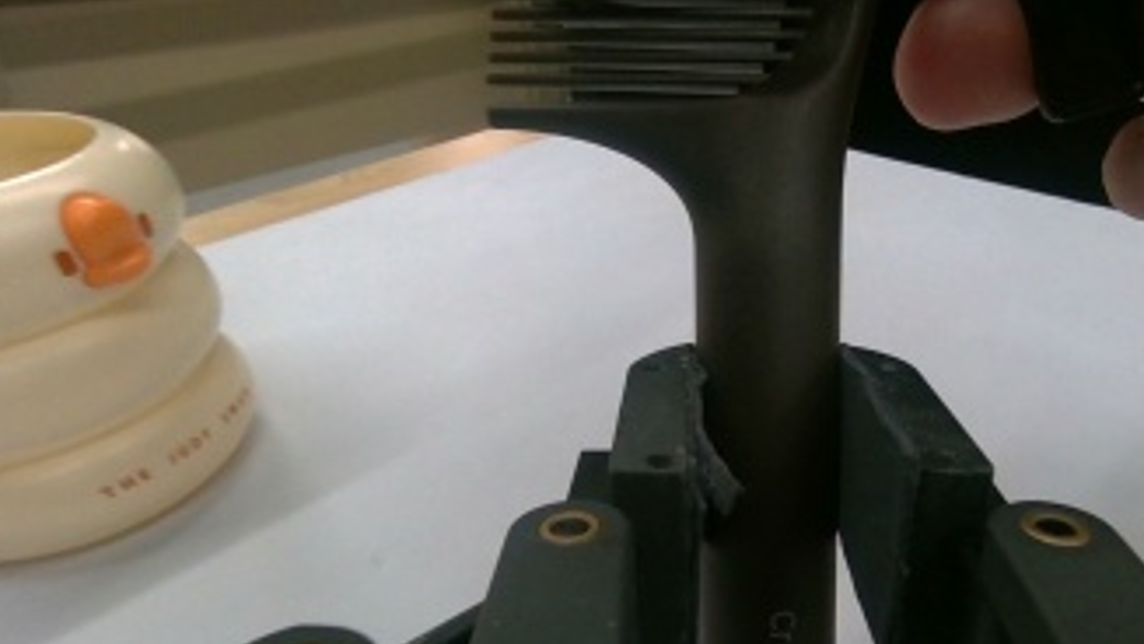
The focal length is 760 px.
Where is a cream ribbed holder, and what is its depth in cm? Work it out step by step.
Position in the image: (99, 376)
Endpoints: (99, 120), (99, 540)
Size in pixels = 540 - 120 = 420 px
Physical size ~ 11.6 cm
Depth = focal length * physical size / size in pixels = 760 * 11.6 / 420 = 21.0 cm
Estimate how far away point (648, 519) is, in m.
0.08
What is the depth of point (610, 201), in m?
0.43
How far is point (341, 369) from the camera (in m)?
0.29
